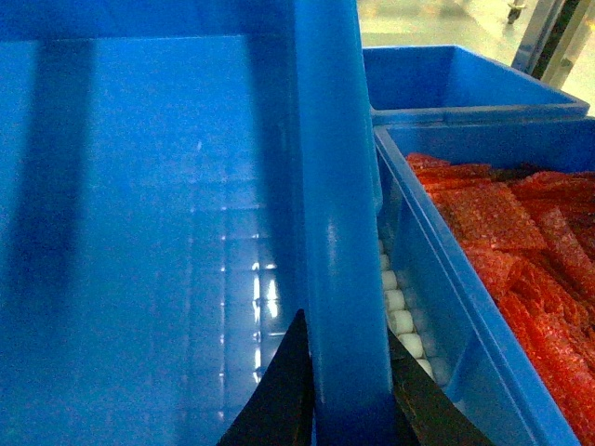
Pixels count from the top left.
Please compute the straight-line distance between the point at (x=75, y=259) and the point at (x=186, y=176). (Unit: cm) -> 8.7 centimeters.
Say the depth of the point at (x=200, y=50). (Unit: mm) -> 277 millimeters.
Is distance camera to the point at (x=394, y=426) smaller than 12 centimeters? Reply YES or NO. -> YES.
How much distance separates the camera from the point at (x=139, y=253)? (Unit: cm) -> 23.5 centimeters.
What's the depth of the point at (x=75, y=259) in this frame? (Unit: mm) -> 233 millimeters.
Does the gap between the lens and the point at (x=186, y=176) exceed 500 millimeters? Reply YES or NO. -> NO.
